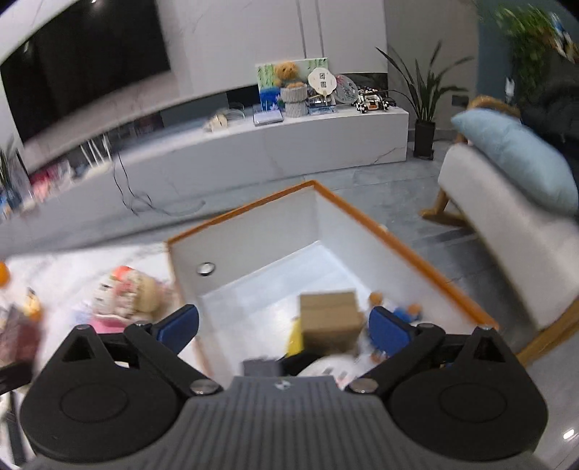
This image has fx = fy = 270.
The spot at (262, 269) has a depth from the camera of 0.405 meters.
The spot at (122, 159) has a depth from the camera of 1.244 meters.
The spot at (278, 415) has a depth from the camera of 0.047 meters.
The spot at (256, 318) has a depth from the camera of 0.349 meters.
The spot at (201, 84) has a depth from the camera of 1.223 meters.
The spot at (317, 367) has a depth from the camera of 0.227 meters.
